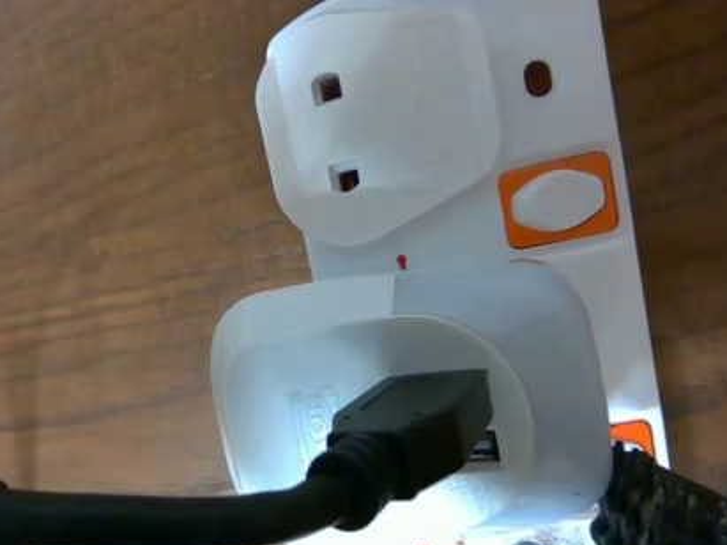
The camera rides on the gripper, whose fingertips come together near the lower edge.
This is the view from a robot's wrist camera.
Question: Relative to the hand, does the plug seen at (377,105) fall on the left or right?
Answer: Right.

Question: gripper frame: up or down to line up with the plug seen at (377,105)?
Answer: Up.

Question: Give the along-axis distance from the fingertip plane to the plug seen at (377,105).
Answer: About 0.053m.

